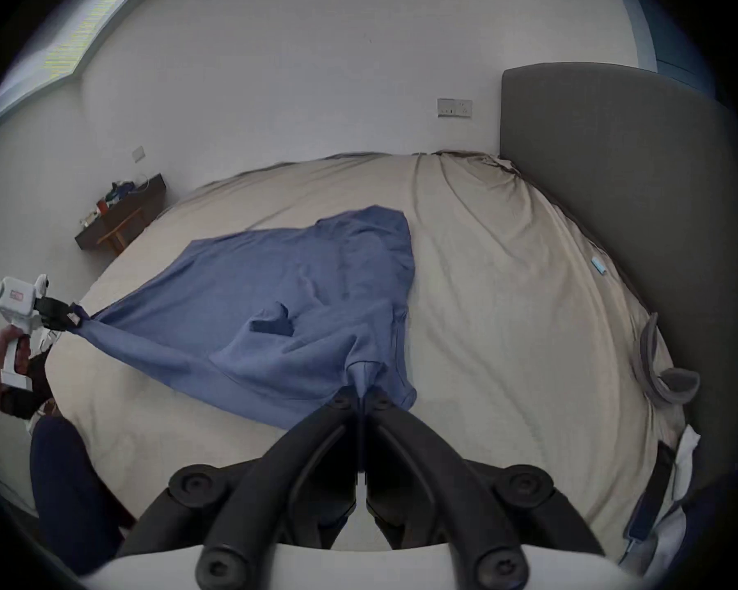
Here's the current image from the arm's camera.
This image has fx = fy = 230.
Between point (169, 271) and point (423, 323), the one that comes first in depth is point (423, 323).
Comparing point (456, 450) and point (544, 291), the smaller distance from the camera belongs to point (456, 450).
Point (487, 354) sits 11.1 inches from the camera.
